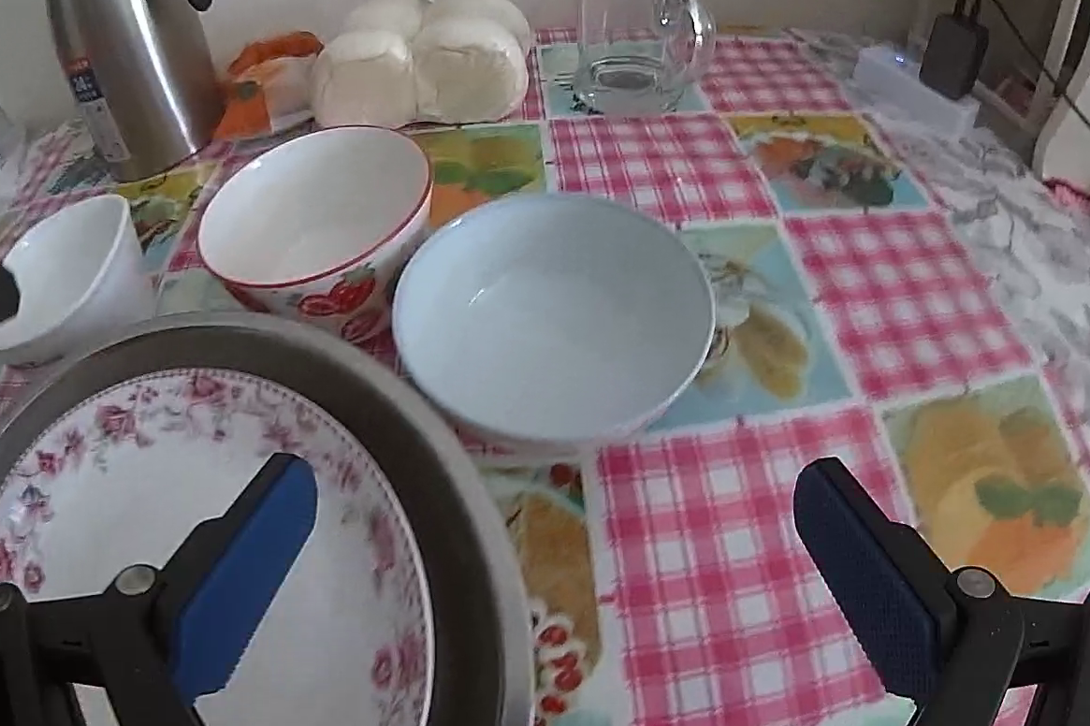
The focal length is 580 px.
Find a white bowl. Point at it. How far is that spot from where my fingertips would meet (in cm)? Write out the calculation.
Where the fingertips would meet: at (555, 448), depth ≈ 12.9 cm
White bowl: at (547, 320), depth ≈ 23.1 cm
Forward = object depth − fingertip depth = 23.1 − 12.9 = 10.2 cm
Right of the fingertips ≈ -0.2 cm
Down from the fingertips ≈ -2.4 cm
Total distance = √(forward² + right² + down²) = √(10.2² + (-0.2)² + (-2.4)²) = 10.5 cm
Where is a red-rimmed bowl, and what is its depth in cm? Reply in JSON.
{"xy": [313, 231], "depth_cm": 28.5}
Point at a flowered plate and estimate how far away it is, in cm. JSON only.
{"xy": [318, 720], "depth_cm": 12.4}
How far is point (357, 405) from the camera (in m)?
0.175
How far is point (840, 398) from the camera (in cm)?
22.8
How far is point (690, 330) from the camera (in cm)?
19.9
